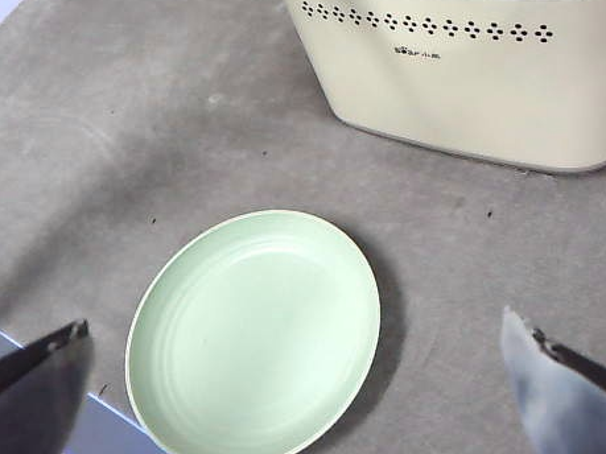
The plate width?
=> about 19.6cm
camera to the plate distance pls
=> about 44.7cm
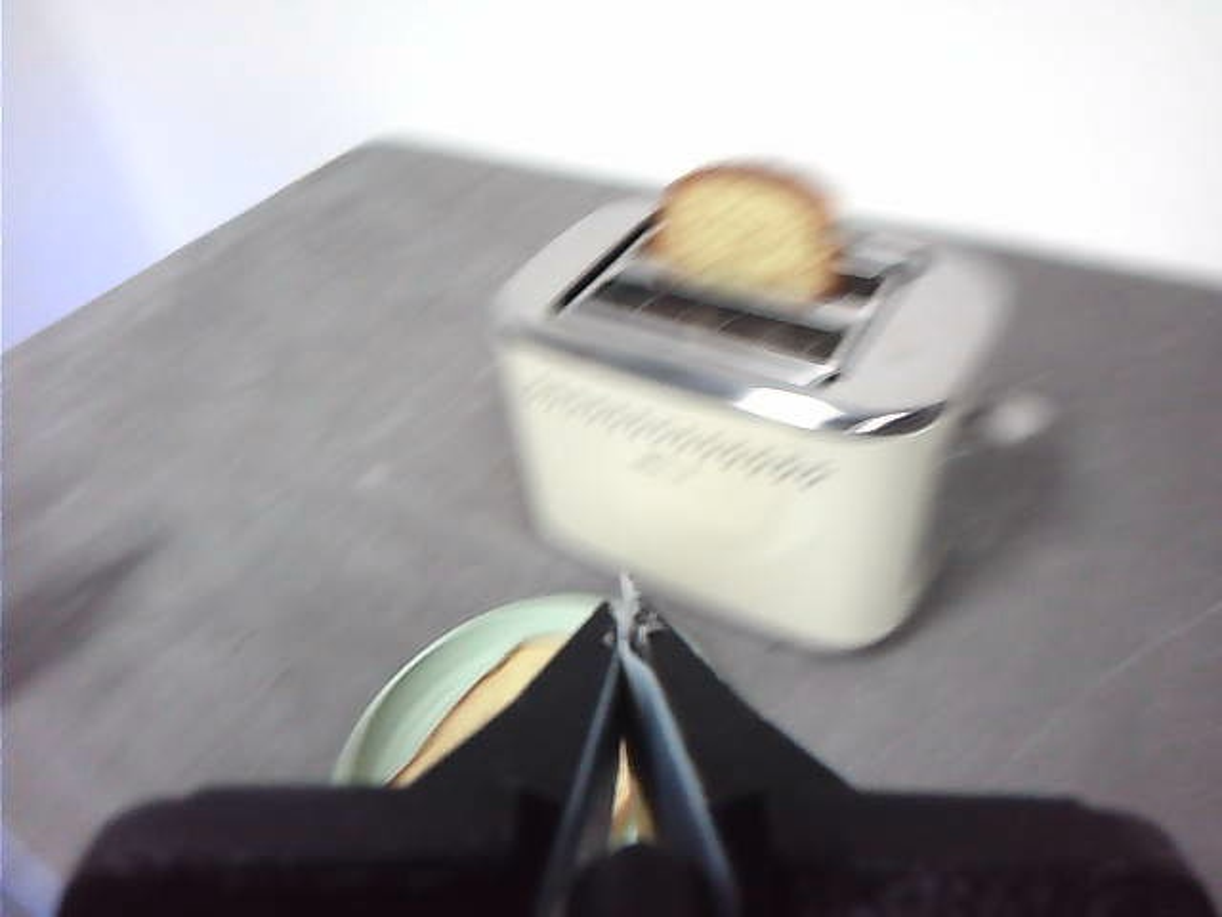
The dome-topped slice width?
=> about 6.7cm
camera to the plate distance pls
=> about 47.7cm
